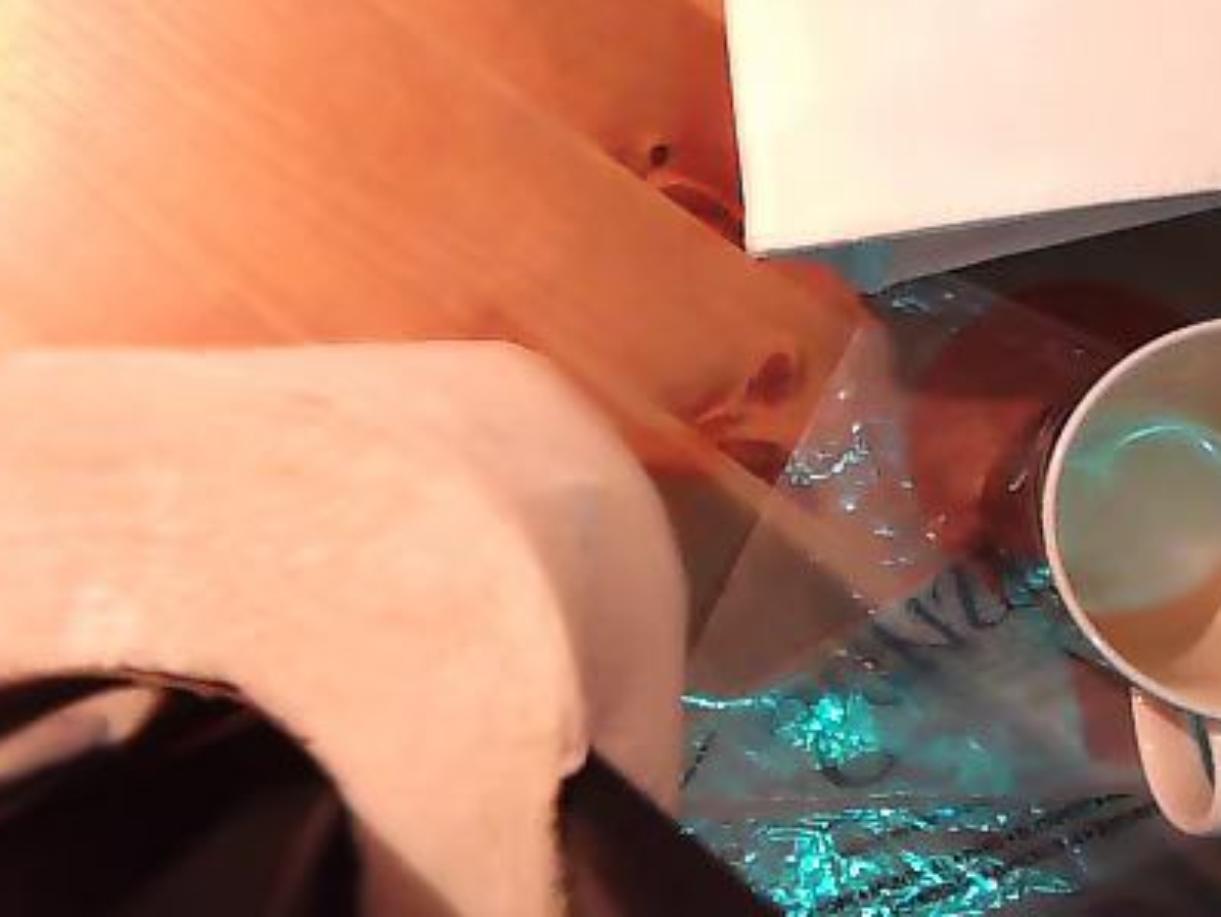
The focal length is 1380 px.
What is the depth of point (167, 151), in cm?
40.2
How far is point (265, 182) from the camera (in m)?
0.398
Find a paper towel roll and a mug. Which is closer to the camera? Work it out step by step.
Paper towel roll: pixel (406, 544), depth ≈ 11.5 cm
Mug: pixel (1204, 492), depth ≈ 34.7 cm
Compare the depths: 11.5 < 34.7
Closer: paper towel roll
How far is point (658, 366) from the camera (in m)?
0.380
